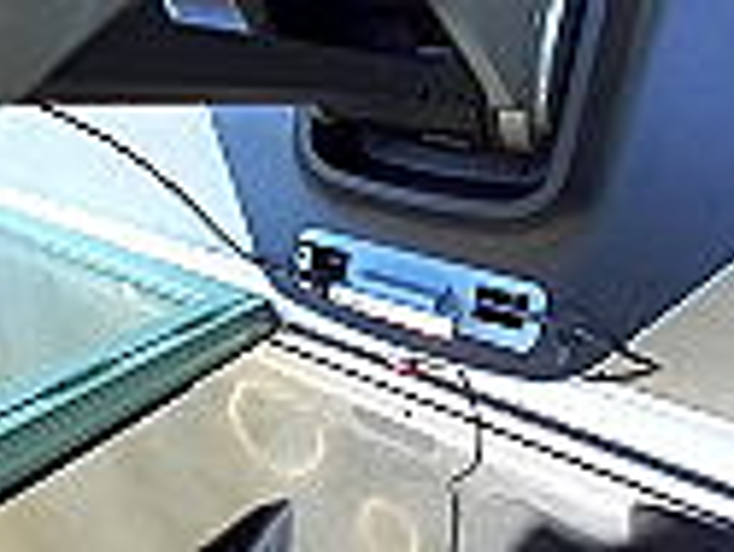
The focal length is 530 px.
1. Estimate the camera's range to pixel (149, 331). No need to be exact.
about 87 centimetres
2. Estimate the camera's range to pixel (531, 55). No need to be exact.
about 27 centimetres
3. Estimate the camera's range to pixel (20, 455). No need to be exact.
about 66 centimetres
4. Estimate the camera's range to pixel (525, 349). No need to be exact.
about 39 centimetres
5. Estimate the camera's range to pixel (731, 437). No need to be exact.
about 59 centimetres
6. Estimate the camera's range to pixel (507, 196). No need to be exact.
about 36 centimetres
